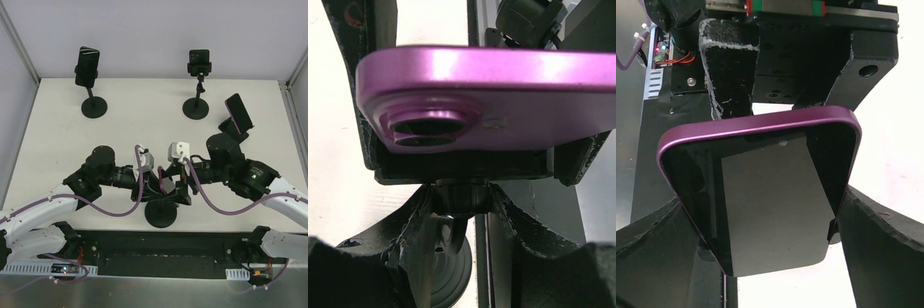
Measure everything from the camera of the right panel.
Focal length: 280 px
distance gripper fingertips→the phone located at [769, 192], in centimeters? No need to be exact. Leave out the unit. 4
